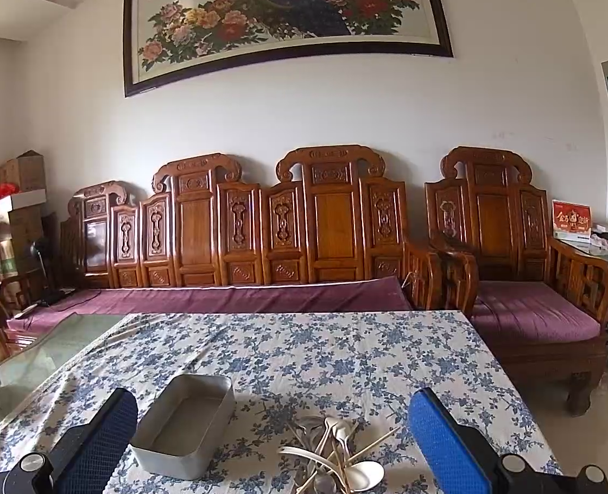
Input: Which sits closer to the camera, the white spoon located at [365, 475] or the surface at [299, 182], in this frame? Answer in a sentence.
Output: Of the surface at [299, 182] and the white spoon located at [365, 475], the one nearer the lens is the white spoon located at [365, 475].
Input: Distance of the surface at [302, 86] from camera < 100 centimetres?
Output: no
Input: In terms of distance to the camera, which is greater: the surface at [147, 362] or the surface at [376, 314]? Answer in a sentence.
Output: Given the surface at [147, 362] and the surface at [376, 314], the farther one from the lens is the surface at [376, 314].
